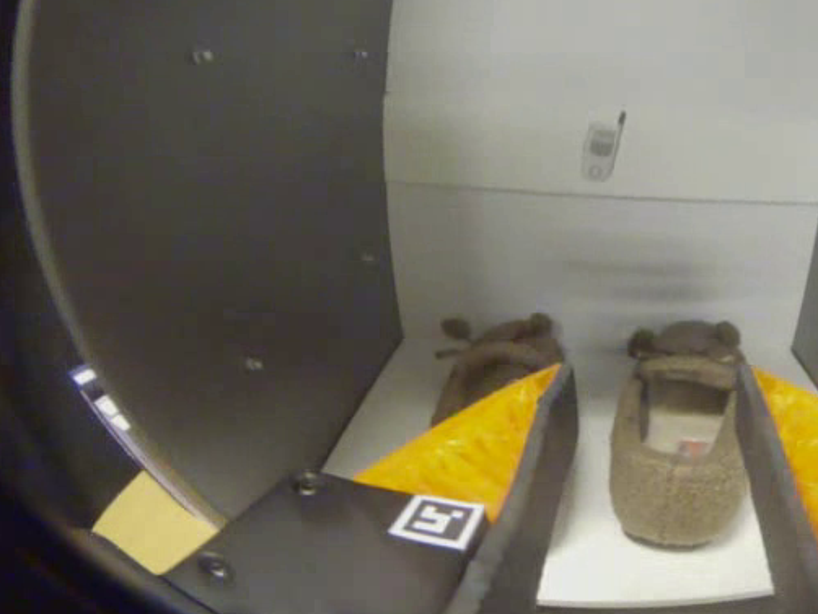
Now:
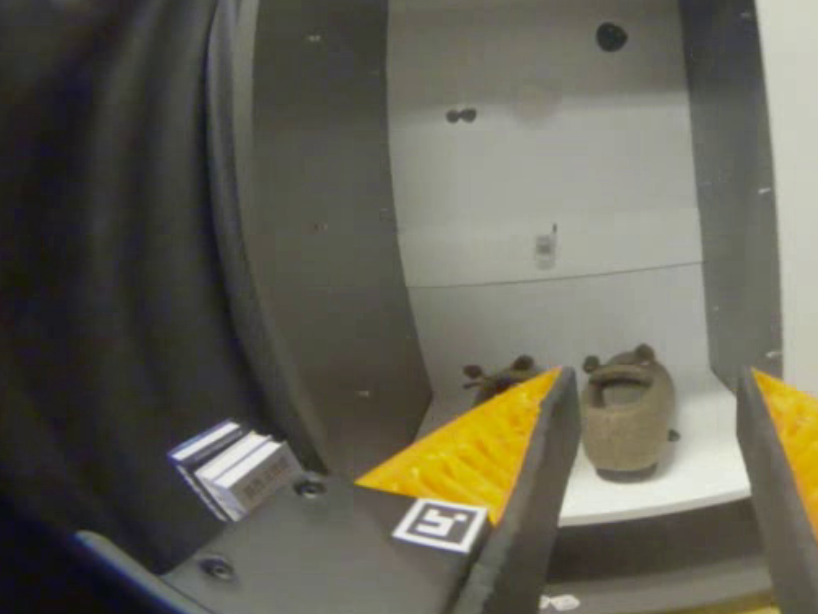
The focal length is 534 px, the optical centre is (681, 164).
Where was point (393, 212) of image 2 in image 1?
[381, 68]
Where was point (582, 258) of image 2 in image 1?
[654, 171]
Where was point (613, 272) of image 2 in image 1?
[695, 200]
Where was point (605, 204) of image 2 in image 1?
[704, 95]
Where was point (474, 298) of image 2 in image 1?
[480, 211]
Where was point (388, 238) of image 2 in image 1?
[361, 105]
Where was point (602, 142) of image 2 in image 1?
[716, 3]
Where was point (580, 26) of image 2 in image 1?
out of view
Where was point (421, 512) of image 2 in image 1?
on the gripper
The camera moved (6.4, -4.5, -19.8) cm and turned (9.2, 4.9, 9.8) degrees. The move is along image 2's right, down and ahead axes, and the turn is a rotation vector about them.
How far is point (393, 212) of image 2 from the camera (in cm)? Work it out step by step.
In image 1: (381, 68)
Lens distortion: too large to triangulate
Depth by eye ≈ 51.3 cm
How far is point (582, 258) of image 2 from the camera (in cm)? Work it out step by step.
In image 1: (654, 171)
Lens distortion: too large to triangulate
Depth by eye ≈ 57.7 cm
